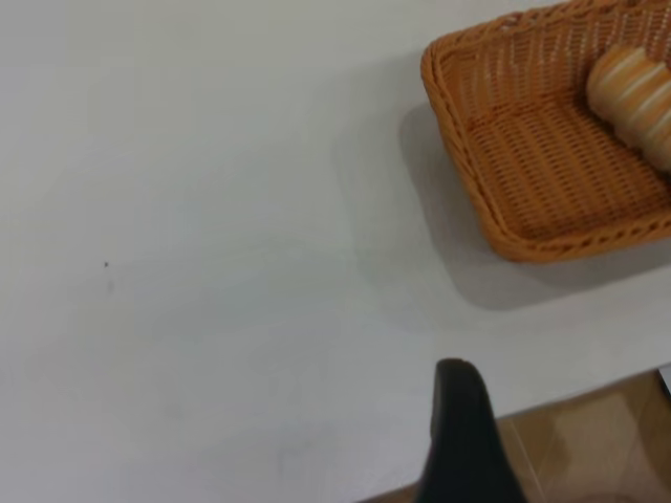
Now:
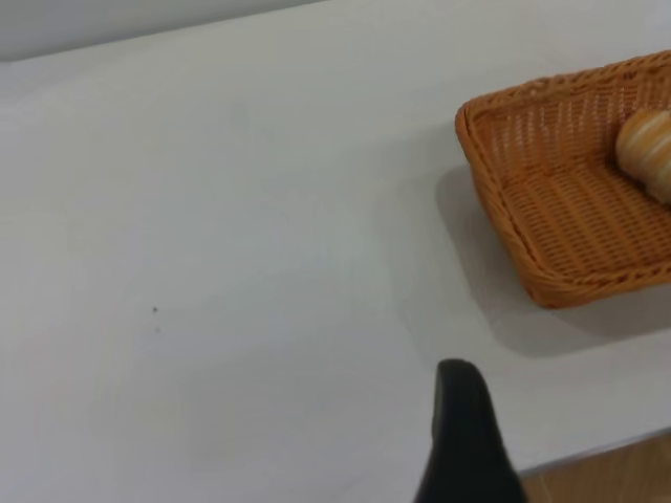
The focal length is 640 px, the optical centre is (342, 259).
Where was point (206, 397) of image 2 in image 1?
[163, 359]
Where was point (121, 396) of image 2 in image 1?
[74, 360]
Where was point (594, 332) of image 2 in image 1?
[554, 284]
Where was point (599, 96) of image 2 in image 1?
[572, 32]
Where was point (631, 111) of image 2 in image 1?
[605, 46]
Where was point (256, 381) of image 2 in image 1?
[215, 342]
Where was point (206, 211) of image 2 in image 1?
[153, 154]
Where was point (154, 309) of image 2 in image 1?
[104, 264]
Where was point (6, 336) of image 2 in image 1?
out of view
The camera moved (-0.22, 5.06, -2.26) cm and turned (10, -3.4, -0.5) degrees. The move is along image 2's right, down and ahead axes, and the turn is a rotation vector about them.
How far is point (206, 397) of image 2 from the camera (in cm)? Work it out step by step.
In image 1: (163, 359)
Lens distortion: small
Without the rotation = (163, 359) rotated by (-10, 3.4, 0.5) degrees = (195, 474)
Disparity in y = 474 - 397 = 77 px
Pixels from centre = 474 - 259 = 215 px
Depth = (focal length * move down - pixels from centre * move ahead) / disparity = (640 * 5.06 - 215 * (-2.26)) / 77 = (3238.4 - (-485.9)) / 77 = 3724.3 / 77 = 48.4 cm
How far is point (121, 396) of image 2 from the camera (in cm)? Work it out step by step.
In image 1: (74, 360)
Lens distortion: small
Without the rotation = (74, 360) rotated by (-10, 3.4, 0.5) degrees = (106, 473)
Disparity in y = 473 - 396 = 77 px
Pixels from centre = 473 - 259 = 214 px
Depth = (focal length * move down - pixels from centre * move ahead) / disparity = (640 * 5.06 - 214 * (-2.26)) / 77 = (3238.4 - (-483.64)) / 77 = 3722.04 / 77 = 48.3 cm
